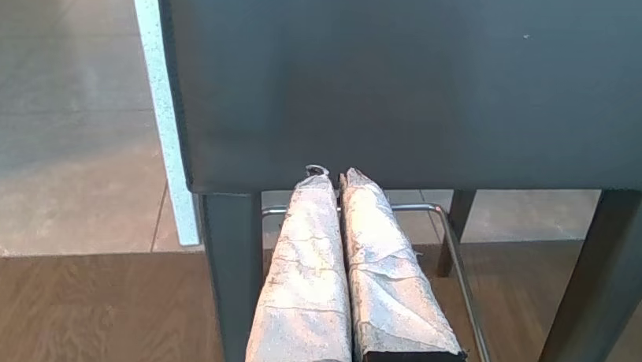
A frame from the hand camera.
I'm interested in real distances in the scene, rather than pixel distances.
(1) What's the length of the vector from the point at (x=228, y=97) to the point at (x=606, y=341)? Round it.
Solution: roughly 42 centimetres
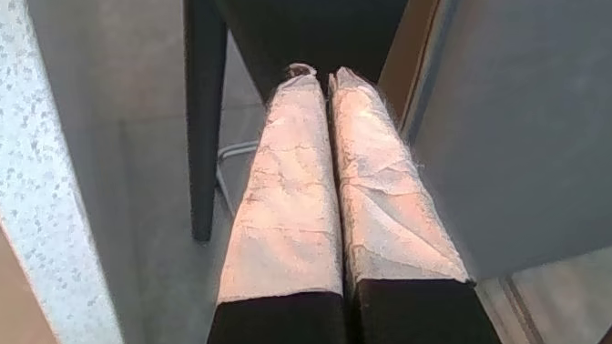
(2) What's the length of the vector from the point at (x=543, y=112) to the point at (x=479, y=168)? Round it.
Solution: roughly 3 centimetres
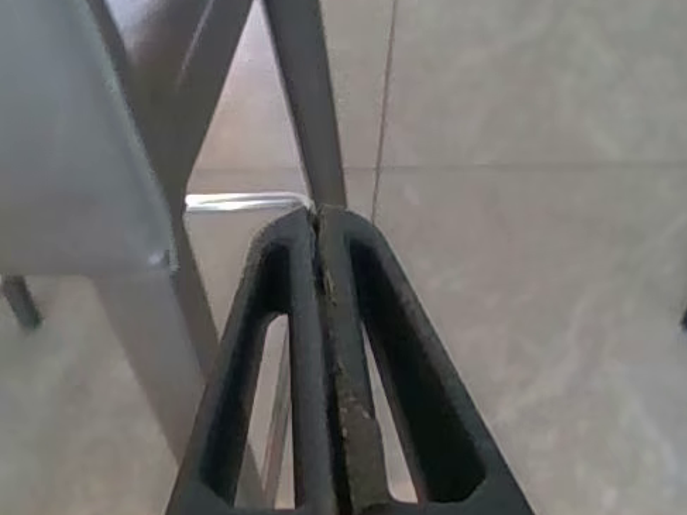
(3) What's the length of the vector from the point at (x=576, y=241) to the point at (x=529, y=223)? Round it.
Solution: roughly 6 centimetres
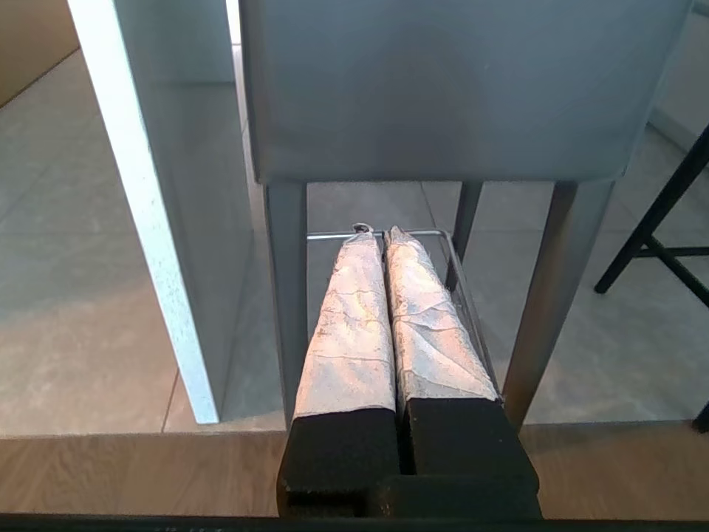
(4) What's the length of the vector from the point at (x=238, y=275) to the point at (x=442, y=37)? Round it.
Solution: roughly 78 centimetres
